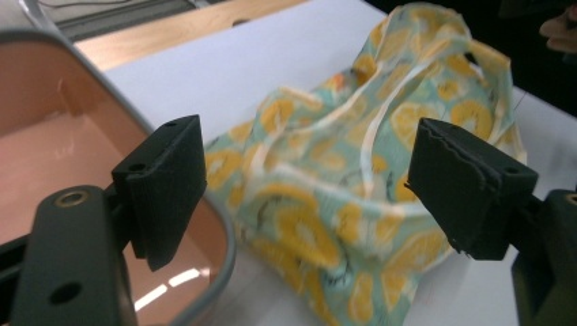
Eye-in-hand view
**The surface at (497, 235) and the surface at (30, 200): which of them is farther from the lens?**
the surface at (30, 200)

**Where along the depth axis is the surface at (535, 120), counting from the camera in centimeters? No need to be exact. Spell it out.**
forty-six centimetres

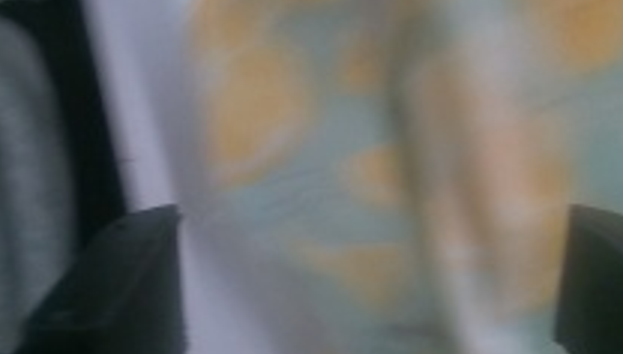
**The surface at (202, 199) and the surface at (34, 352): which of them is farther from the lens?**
the surface at (202, 199)

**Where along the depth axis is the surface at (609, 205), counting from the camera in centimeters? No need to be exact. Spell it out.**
eighteen centimetres

